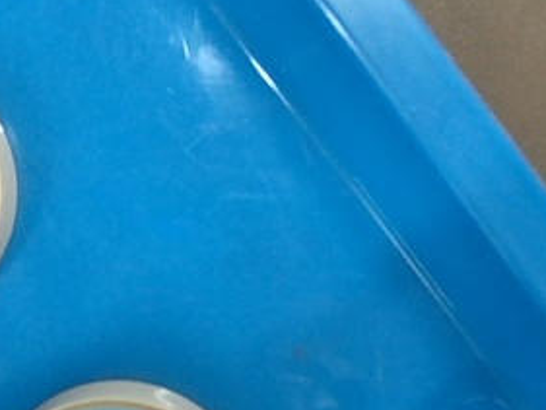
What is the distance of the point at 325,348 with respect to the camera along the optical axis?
178 mm

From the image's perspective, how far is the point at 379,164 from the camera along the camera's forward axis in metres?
0.164

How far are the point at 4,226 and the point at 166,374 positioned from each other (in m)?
0.051

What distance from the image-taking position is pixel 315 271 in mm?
177

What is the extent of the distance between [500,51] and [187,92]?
0.237 feet

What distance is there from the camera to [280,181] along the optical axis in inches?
6.93

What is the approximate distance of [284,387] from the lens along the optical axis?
0.580 ft

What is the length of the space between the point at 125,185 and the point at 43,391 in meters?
0.053

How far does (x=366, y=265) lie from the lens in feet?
0.584

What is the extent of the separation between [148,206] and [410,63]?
6.5 centimetres

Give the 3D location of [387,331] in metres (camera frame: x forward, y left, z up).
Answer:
(0.179, -0.026, -0.030)

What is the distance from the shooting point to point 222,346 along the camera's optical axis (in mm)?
175

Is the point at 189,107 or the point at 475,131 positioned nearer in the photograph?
the point at 475,131

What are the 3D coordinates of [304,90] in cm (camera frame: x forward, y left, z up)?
(17.0, -0.6, 2.5)

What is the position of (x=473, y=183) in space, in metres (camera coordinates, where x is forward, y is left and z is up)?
(0.150, -0.038, 0.004)

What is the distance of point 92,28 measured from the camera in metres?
0.172

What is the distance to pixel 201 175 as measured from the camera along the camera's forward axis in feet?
0.573

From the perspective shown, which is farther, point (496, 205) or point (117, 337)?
point (117, 337)

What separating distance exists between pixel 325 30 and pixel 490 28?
2.04 inches

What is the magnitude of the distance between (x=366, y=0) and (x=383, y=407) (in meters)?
0.091

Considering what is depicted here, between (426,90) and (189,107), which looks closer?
(426,90)
